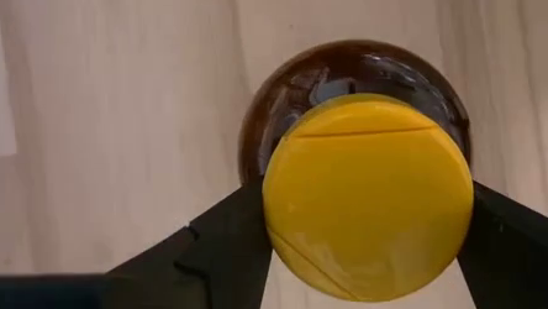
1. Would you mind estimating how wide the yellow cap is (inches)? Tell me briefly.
1.8 inches or so.
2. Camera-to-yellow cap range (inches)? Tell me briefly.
Depth: 3.2 inches.
